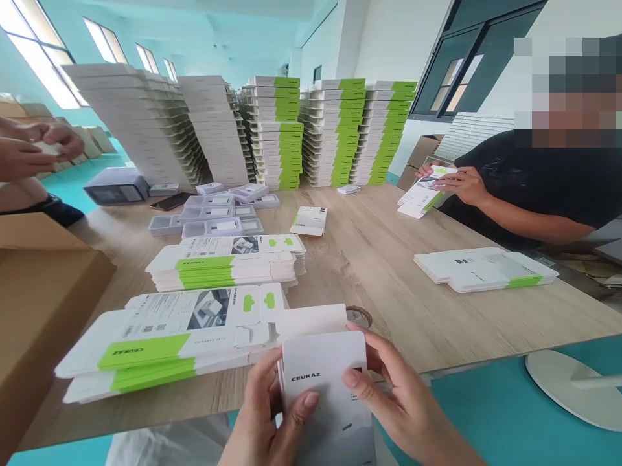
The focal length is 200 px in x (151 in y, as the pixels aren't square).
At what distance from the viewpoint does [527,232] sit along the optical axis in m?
0.608

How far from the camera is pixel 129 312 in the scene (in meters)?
0.274

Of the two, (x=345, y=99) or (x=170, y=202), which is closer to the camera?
(x=345, y=99)

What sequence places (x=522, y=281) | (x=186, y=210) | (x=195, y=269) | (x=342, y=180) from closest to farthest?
(x=195, y=269)
(x=522, y=281)
(x=186, y=210)
(x=342, y=180)

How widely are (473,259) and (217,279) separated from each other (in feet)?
1.836

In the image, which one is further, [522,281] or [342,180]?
[342,180]

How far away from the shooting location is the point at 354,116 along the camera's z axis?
70.5 centimetres

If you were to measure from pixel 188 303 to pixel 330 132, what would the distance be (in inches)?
31.98

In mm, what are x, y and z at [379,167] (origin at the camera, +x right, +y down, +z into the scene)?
(303, -388, 901)

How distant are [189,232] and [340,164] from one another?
2.212 feet

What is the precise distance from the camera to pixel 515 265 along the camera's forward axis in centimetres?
47.9

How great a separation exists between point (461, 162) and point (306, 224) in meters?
0.805

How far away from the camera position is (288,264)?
34.8 centimetres

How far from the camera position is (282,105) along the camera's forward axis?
0.674 meters

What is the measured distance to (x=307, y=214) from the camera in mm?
619

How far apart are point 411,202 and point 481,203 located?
0.181 metres

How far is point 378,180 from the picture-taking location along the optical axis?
956mm

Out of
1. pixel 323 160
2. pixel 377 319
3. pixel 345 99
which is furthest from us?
pixel 323 160

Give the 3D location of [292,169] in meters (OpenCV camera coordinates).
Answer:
(-0.077, -0.331, 0.785)

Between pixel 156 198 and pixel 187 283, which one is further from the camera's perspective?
pixel 156 198

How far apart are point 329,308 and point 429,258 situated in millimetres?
351

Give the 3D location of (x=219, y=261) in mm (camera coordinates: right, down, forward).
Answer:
(-154, 63, 329)

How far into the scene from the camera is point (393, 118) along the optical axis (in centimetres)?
74.2
